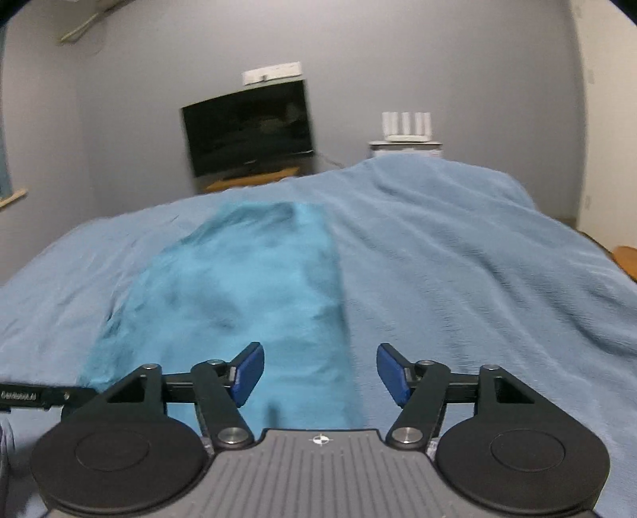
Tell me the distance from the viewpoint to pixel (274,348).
0.216 meters
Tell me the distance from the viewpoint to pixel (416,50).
1.461 meters
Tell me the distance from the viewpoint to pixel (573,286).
0.263 meters
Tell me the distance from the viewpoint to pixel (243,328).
0.235 meters
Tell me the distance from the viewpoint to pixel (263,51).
1.486 meters
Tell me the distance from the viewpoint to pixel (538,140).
1.691 meters
